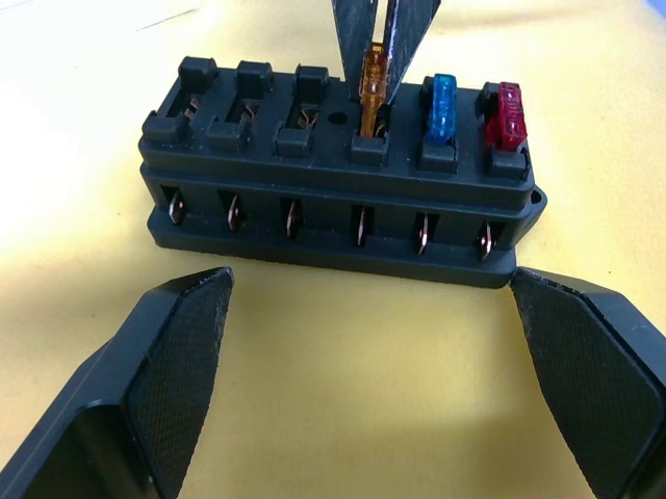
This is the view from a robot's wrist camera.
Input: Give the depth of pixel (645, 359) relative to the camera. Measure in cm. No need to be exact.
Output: Depth: 6 cm.
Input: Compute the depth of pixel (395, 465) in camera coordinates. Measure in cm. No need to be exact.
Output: About 8 cm from the camera.
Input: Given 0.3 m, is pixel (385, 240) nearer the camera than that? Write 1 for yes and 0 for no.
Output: 1
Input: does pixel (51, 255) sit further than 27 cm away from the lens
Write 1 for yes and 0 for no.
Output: 0
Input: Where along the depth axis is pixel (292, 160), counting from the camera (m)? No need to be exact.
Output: Pixel (292, 160) sits about 0.09 m away.
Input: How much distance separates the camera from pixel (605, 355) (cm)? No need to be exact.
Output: It's roughly 7 cm from the lens.
